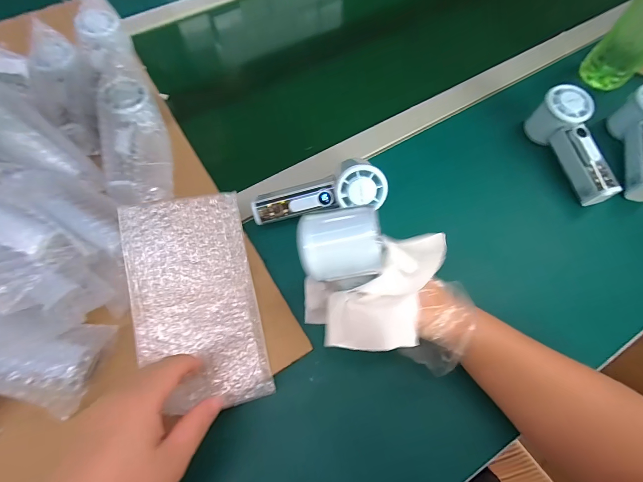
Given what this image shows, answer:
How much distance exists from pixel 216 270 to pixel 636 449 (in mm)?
385

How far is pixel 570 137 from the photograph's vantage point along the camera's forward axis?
419 mm

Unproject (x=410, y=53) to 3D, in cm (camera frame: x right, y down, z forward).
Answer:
(35.2, -74.1, 131.3)

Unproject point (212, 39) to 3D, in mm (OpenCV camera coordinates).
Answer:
(-250, -466, 769)

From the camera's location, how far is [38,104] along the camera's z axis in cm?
43.8

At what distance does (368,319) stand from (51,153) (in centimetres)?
37.9

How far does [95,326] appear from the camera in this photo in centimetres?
32.4

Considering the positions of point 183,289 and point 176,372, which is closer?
point 176,372

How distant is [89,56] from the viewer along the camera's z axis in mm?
452

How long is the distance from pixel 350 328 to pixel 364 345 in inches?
0.69

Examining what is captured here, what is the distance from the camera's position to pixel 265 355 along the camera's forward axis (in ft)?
1.096

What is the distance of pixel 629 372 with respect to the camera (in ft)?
2.325

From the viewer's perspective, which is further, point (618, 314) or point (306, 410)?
point (618, 314)

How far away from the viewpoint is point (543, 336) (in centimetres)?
48.9

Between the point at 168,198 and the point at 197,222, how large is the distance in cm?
4.2

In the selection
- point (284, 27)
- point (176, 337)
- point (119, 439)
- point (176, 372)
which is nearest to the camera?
point (119, 439)

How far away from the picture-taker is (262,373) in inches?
12.71

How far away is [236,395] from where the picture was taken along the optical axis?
0.314m

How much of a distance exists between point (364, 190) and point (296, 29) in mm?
692

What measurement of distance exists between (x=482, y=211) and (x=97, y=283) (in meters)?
0.530

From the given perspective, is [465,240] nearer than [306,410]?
No

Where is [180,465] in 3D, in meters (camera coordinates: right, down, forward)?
(-0.099, 0.158, 0.234)

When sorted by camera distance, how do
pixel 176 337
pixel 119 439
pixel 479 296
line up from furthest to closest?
pixel 479 296, pixel 176 337, pixel 119 439
